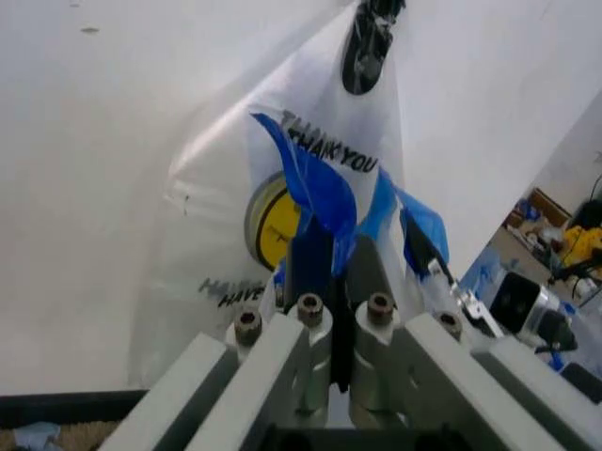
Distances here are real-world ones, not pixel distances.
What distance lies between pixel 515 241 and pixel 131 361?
12.368 ft

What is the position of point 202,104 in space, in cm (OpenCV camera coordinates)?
(-9.9, -9.7, 31.7)

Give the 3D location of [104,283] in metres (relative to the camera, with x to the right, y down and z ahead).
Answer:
(-0.238, 0.050, 0.375)

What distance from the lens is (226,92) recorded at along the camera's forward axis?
316mm

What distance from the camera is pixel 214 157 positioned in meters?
0.303

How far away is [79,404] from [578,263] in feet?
13.188

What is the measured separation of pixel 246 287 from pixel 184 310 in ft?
0.243

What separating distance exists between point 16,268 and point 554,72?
2.500 ft

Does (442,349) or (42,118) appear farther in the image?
(42,118)

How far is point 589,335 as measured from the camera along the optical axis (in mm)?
793

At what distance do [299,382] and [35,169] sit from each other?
34.0cm

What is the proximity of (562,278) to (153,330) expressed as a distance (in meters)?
3.764

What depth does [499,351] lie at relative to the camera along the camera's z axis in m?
0.069

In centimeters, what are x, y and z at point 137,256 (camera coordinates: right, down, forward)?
(-19.5, 2.6, 37.2)

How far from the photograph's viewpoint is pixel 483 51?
1.351 feet

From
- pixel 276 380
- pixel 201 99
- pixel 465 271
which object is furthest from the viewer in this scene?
pixel 465 271

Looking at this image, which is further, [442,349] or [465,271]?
[465,271]

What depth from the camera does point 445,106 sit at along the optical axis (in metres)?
0.435

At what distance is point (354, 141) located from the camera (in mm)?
372

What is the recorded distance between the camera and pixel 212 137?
11.76 inches

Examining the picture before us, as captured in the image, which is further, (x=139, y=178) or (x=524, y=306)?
(x=139, y=178)

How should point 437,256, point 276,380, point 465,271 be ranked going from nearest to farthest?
point 276,380, point 437,256, point 465,271

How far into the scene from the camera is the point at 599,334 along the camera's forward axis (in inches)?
31.02
